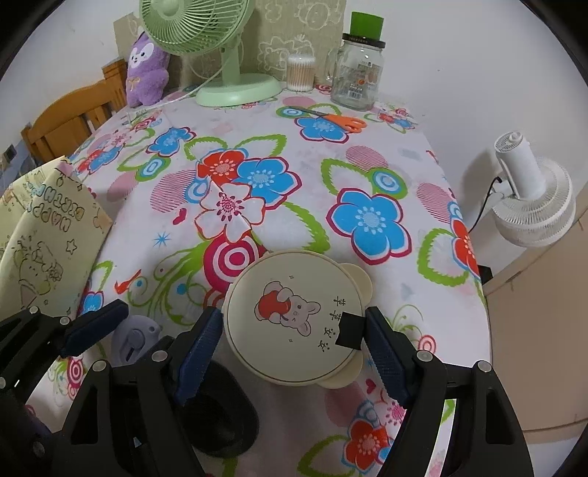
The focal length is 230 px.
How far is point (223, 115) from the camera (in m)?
0.297
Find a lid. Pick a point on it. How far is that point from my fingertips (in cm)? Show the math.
Where the fingertips would meet: at (294, 313), depth: about 12.9 cm
Lid: at (284, 307), depth: about 11.1 cm
Forward = object depth - fingertip depth = 11.1 - 12.9 = -1.8 cm
Right of the fingertips: about -0.5 cm
Down from the fingertips: about -0.9 cm
Straight-line distance = sqrt(forward^2 + right^2 + down^2) = sqrt((-1.8)^2 + (-0.5)^2 + (-0.9)^2) = 2.1 cm
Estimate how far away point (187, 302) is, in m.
0.148
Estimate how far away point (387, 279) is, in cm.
16.4
